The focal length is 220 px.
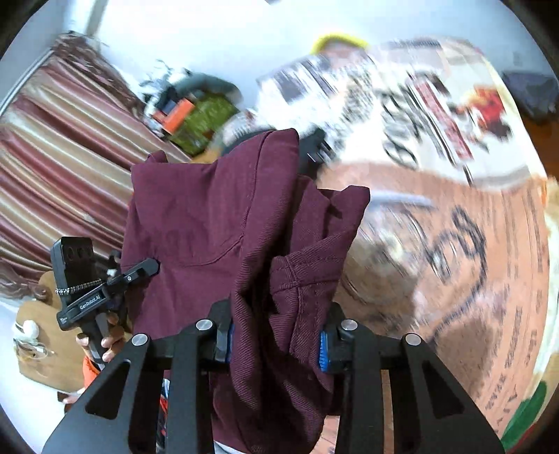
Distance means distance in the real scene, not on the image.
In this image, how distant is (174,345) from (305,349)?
0.053 meters

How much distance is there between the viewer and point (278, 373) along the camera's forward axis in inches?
3.03

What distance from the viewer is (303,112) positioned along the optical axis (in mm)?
507

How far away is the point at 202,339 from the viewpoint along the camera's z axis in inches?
2.84

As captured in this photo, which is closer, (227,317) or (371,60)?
(227,317)

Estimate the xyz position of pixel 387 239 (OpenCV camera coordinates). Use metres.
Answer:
(0.151, 0.011, 0.253)

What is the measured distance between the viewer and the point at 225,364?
0.067 meters

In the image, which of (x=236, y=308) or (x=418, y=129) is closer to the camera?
(x=236, y=308)

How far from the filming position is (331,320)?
0.084 metres

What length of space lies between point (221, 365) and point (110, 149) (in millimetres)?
1964

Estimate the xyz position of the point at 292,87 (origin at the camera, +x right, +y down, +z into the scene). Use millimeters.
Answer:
(59, -423, 531)

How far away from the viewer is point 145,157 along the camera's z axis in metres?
1.534

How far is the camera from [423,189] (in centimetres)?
25.0

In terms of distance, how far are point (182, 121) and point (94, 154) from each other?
0.816m

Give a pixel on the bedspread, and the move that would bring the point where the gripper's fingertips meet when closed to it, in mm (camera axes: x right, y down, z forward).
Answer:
(454, 244), offset (235, -19, 76)

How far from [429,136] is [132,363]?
0.433 metres

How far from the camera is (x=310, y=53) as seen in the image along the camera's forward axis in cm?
102.5

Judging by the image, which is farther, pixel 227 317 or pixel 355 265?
pixel 355 265
